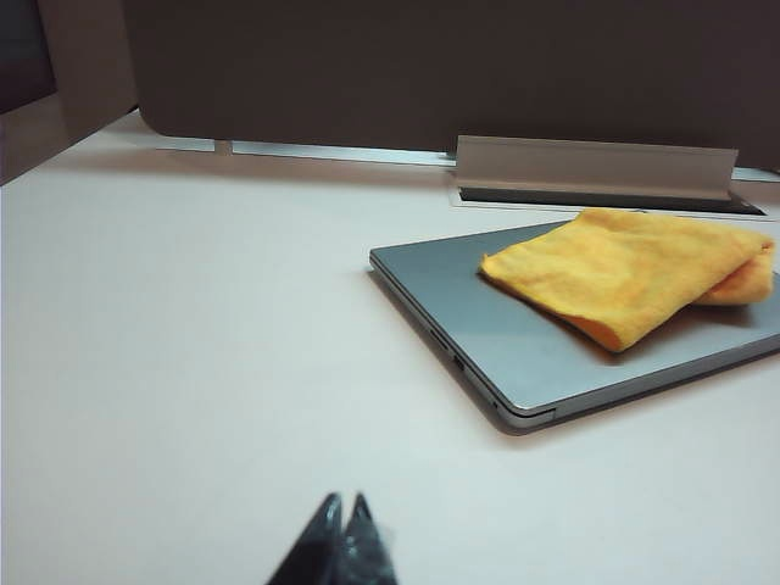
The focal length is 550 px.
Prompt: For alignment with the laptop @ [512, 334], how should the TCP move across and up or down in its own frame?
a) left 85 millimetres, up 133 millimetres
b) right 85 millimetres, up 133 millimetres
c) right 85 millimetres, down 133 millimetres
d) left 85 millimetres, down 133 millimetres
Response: c

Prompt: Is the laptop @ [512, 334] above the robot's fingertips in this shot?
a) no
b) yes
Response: b

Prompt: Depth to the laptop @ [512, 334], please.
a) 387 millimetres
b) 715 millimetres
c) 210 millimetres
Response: a

